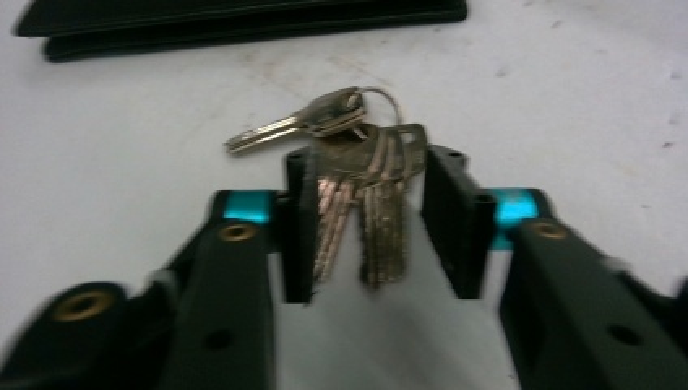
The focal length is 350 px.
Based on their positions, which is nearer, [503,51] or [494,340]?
[494,340]

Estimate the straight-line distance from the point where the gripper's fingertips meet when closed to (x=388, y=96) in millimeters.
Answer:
46

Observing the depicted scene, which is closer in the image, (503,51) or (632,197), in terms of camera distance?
(632,197)

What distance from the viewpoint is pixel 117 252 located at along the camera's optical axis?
0.117m

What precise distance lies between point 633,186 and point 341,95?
9.4cm

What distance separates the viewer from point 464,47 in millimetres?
135

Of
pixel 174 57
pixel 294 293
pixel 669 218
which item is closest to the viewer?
pixel 294 293

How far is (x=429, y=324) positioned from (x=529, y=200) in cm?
4.4

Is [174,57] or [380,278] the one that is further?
[174,57]

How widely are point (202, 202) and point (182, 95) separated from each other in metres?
0.051

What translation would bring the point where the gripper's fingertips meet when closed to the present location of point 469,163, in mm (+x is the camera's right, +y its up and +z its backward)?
(32, 17, -2)

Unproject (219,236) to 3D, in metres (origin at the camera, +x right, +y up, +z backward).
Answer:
(-0.023, -0.008, -0.066)

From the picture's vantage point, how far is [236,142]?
5.03 inches

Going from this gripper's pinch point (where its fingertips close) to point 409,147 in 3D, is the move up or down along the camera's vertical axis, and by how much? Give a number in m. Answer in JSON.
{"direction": "up", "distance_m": 0.021}

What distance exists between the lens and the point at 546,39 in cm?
13.2

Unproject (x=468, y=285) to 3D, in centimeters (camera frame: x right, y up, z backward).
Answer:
(2.7, -2.0, -7.7)

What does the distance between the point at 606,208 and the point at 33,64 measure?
0.237 metres

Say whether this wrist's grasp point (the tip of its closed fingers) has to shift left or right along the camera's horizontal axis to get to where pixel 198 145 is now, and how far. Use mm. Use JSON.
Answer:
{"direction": "left", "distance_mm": 63}

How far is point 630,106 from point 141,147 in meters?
0.173

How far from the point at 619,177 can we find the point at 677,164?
1.8cm

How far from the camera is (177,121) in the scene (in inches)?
5.39

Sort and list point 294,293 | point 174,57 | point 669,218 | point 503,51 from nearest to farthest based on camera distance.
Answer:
1. point 294,293
2. point 669,218
3. point 503,51
4. point 174,57

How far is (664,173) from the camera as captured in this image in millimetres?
105

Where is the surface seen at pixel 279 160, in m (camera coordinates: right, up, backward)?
(-0.022, 0.012, -0.123)

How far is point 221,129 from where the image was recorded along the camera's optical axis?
0.133 m

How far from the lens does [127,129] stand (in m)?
0.139

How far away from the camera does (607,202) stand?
10.4 centimetres
